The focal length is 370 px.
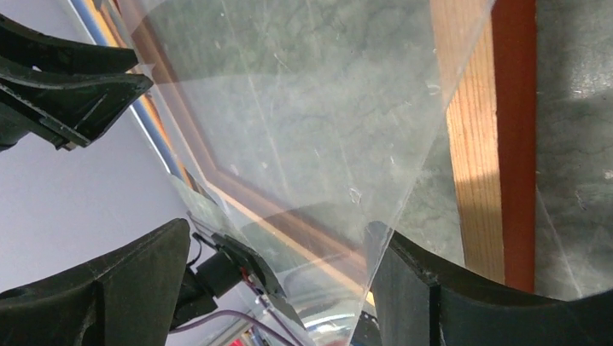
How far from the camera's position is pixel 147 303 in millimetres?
101

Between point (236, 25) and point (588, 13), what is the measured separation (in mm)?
166

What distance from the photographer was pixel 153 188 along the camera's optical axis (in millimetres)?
815

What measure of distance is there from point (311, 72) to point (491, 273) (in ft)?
0.37

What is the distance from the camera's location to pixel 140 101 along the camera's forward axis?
0.57m

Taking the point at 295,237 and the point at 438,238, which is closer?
the point at 438,238

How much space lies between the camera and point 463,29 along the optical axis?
0.09m

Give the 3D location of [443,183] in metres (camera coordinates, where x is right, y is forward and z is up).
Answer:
(0.053, 0.145, -0.004)

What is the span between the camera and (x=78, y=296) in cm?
7.0

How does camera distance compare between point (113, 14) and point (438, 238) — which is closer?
point (438, 238)

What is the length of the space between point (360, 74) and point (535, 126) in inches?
2.62

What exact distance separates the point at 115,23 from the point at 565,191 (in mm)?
450

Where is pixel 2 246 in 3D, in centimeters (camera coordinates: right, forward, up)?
(-58.6, 67.9, -14.2)

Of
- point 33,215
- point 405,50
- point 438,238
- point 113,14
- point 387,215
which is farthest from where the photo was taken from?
point 33,215

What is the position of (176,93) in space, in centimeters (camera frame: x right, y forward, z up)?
(-13.5, 37.8, 8.2)

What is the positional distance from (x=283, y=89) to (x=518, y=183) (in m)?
0.13

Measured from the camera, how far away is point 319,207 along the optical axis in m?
0.25

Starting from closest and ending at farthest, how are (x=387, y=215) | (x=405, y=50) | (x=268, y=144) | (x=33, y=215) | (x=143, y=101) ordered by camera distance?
(x=405, y=50)
(x=387, y=215)
(x=268, y=144)
(x=143, y=101)
(x=33, y=215)

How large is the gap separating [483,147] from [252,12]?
0.14 metres

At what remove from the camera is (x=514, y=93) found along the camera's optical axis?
92 millimetres

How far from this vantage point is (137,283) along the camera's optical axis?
0.309ft

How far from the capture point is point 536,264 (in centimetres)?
13.0

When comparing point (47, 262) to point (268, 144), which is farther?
point (47, 262)
